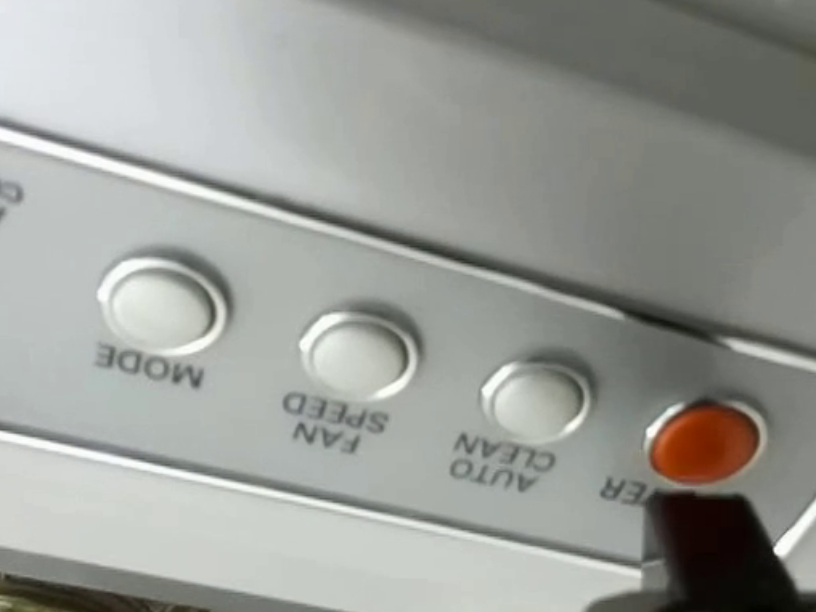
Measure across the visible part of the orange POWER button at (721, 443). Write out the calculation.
True span ≈ 1.7 cm
Edges: (648, 443), (762, 443)
Apparent span = 762 - 648 = 114 px
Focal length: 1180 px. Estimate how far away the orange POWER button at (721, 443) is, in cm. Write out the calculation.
Depth = focal length × true span / apparent span = 1180 × 1.7 / 114 = 17.6 cm
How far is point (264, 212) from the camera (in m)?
0.140
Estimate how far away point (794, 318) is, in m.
0.157
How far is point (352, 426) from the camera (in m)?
0.164
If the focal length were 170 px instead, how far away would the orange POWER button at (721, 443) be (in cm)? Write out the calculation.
Depth = focal length × true span / apparent span = 170 × 1.7 / 114 = 2.5 cm
